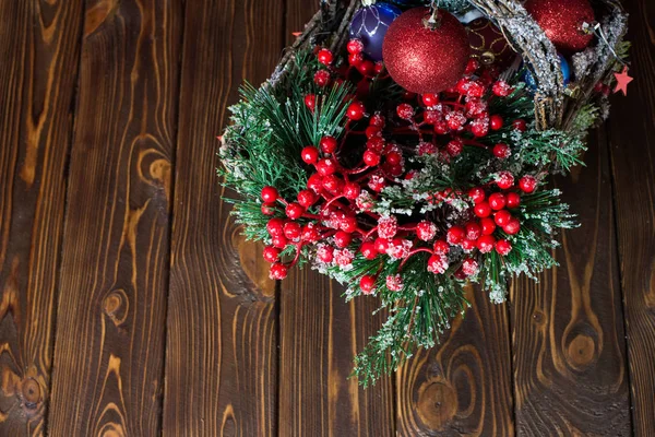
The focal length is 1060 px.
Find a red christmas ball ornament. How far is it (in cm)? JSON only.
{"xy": [426, 50], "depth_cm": 74.8}
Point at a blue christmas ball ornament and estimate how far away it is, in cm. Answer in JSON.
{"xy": [562, 67], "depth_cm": 79.0}
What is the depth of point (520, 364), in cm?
92.8
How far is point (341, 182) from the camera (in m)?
0.757
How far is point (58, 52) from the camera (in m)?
1.048
